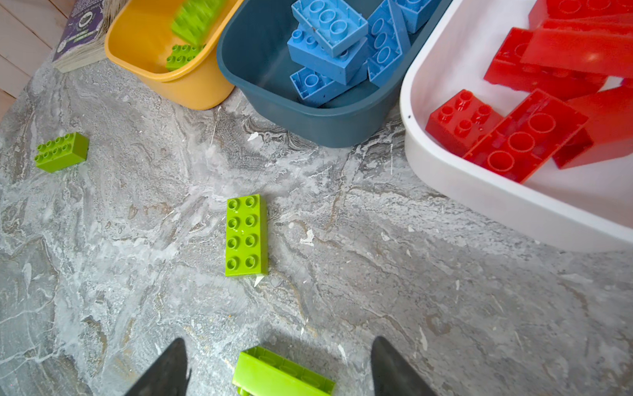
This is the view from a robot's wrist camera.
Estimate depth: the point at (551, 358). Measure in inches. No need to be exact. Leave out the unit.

7

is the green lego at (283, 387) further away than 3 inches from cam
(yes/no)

yes

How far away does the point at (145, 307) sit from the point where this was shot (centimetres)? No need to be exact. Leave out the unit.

22

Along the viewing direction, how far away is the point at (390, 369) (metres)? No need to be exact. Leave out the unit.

0.08

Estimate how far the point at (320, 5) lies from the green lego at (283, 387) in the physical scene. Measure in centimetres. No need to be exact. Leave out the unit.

27

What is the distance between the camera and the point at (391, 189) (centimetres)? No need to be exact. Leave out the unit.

22

